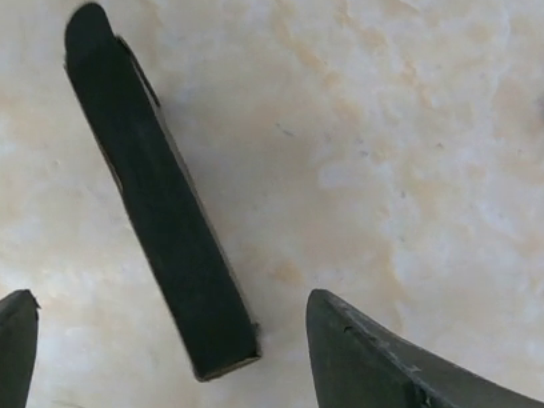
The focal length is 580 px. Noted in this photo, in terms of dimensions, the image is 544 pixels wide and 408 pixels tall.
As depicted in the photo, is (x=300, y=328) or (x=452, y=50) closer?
(x=300, y=328)

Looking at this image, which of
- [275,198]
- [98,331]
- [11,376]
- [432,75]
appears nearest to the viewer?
[11,376]

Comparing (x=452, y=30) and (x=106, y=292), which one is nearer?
(x=106, y=292)

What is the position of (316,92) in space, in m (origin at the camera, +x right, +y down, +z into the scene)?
(0.022, -0.057, 0.307)

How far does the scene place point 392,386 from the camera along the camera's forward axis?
3.64 inches

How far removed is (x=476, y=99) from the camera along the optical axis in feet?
1.034

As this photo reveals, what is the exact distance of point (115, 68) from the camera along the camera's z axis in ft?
0.689

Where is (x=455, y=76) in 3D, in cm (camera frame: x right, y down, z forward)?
(9.3, -6.5, 31.6)

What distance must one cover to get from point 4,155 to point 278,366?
0.175 metres

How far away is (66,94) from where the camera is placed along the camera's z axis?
0.292 metres

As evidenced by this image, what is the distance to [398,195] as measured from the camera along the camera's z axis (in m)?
0.302

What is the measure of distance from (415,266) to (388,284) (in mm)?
16

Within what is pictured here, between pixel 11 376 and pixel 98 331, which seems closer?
pixel 11 376

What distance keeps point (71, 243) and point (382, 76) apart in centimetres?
18.1

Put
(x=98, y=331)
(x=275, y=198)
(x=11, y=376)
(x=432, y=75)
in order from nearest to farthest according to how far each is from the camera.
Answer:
1. (x=11, y=376)
2. (x=98, y=331)
3. (x=275, y=198)
4. (x=432, y=75)

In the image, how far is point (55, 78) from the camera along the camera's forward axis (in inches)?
11.55

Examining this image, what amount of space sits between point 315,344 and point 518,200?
0.666ft

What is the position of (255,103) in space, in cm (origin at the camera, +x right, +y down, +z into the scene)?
(-1.0, -5.2, 30.2)

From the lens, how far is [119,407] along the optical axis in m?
0.269

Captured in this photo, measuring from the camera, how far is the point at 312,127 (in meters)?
0.303

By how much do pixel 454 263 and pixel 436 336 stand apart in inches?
1.46

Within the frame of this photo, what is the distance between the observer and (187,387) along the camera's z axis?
27.4 cm

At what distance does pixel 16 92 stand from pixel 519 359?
286 millimetres
